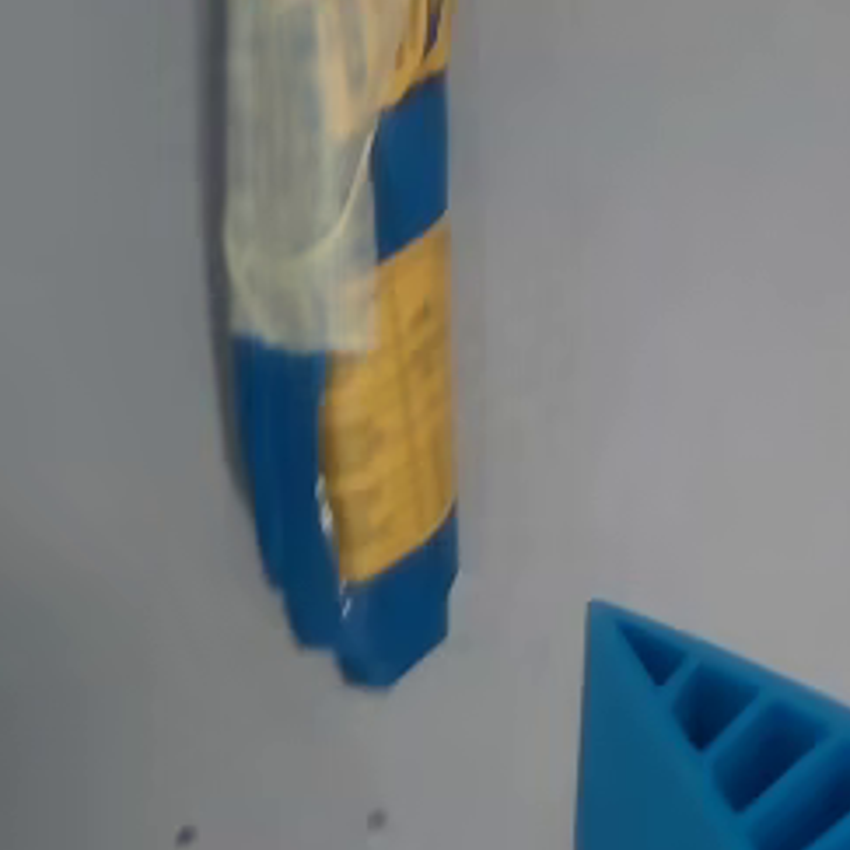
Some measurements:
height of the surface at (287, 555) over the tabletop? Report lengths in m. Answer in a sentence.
Its height is 0.028 m.
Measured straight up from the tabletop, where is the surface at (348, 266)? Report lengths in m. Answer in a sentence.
Its height is 0.034 m.
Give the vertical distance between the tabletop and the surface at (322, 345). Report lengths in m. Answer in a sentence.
It's 0.036 m up.
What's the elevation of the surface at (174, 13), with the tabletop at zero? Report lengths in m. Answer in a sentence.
It's 0.000 m up.
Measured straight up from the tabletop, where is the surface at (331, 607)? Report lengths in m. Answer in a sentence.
It's 0.034 m up.
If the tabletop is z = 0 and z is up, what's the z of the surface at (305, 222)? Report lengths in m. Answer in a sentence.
Its height is 0.033 m.
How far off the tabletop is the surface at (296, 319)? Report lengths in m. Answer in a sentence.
It's 0.033 m up.
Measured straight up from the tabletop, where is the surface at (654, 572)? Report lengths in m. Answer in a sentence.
It's 0.000 m up.
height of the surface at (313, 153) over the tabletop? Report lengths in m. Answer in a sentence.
Its height is 0.033 m.
